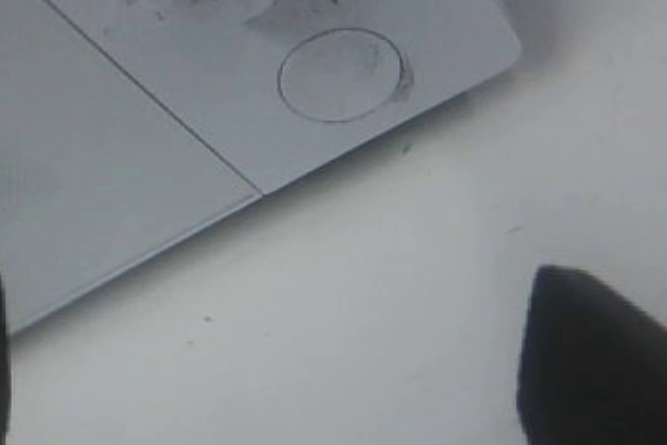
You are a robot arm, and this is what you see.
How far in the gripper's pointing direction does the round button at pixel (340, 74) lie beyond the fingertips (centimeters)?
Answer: 14.8
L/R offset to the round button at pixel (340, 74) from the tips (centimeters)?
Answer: right by 2.5
